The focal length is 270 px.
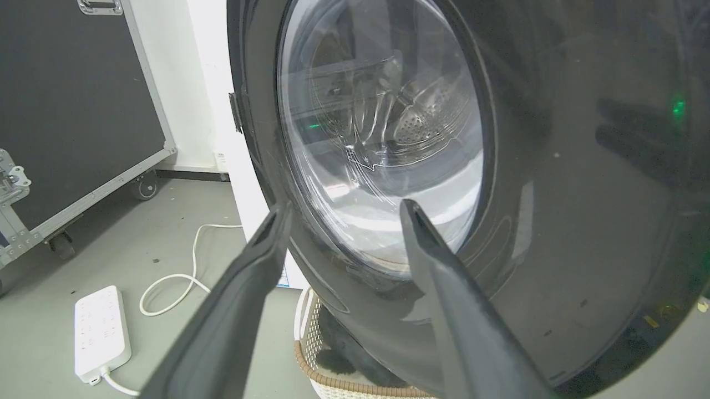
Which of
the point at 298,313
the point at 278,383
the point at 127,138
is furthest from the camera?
the point at 127,138

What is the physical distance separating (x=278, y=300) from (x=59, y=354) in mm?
497

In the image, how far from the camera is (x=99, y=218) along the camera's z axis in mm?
1027

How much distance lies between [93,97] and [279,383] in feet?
3.34

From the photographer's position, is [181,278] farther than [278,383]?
Yes

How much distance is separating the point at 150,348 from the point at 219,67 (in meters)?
0.61

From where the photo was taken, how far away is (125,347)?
56.2 centimetres

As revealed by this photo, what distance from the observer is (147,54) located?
99.0 centimetres

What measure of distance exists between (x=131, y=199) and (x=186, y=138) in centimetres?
35.0

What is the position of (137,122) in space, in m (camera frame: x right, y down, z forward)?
(-0.803, -0.271, 1.006)

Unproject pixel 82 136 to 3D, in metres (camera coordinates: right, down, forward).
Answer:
(-0.837, -0.183, 0.817)

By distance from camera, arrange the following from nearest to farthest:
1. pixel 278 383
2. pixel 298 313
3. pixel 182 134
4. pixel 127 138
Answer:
1. pixel 298 313
2. pixel 278 383
3. pixel 127 138
4. pixel 182 134

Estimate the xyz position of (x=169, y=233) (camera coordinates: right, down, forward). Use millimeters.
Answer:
(-624, 136, 928)

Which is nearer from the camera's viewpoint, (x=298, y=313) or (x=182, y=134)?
(x=298, y=313)

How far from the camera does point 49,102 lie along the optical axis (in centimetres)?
71.7

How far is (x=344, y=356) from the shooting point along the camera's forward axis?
503 millimetres

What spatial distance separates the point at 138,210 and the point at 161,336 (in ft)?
2.18

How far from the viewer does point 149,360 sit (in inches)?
21.99

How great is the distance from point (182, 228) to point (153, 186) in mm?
346

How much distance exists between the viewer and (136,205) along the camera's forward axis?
1.09 metres

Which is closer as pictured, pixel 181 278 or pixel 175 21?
pixel 181 278

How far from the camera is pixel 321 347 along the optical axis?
1.762 ft

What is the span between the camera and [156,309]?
0.67 m
